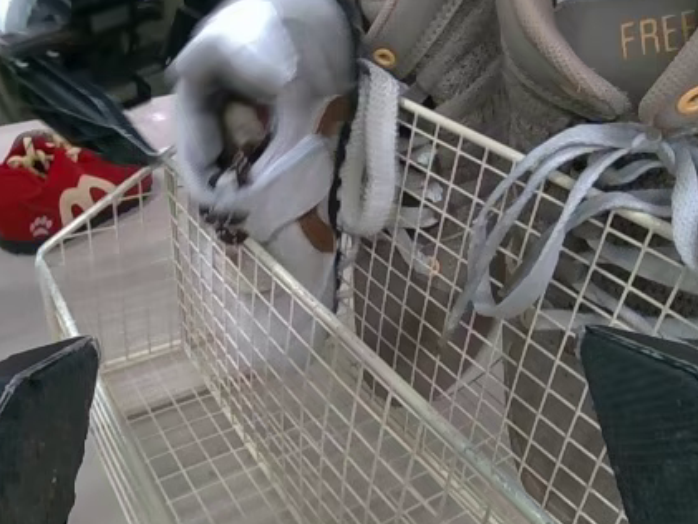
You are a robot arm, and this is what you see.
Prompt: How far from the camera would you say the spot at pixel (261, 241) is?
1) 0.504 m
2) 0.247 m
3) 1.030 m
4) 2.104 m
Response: 2) 0.247 m

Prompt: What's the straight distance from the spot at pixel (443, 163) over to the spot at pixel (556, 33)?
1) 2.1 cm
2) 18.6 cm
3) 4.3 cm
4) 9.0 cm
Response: 4) 9.0 cm

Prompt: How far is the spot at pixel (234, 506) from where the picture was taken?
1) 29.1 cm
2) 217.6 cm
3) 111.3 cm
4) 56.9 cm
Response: 1) 29.1 cm

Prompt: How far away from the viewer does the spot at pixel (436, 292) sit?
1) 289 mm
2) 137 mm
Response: 1) 289 mm

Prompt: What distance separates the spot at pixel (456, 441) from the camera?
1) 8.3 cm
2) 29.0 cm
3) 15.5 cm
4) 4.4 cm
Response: 3) 15.5 cm

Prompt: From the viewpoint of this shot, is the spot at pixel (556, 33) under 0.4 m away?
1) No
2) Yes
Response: 2) Yes

